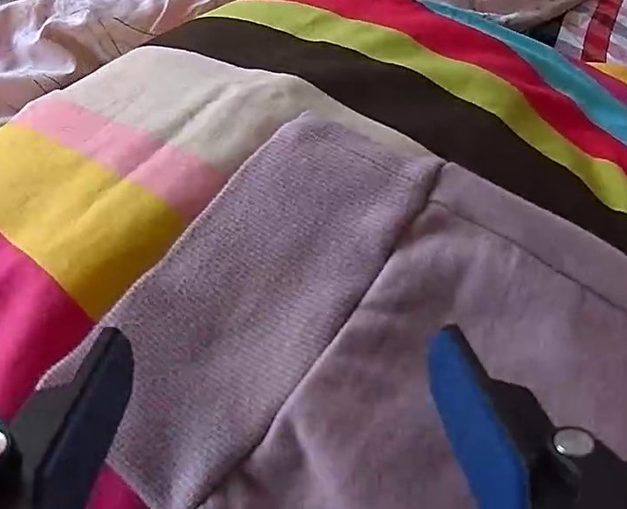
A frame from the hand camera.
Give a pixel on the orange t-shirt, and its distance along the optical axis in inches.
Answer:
There isn't an orange t-shirt in this view.
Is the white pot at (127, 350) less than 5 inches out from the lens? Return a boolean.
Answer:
I don't see the white pot anywhere in the frame.
